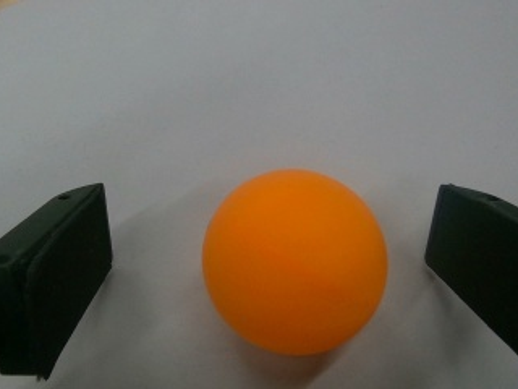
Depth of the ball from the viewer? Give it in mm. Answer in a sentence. It's 67 mm away.
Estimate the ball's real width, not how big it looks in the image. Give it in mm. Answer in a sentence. It measures about 39 mm.
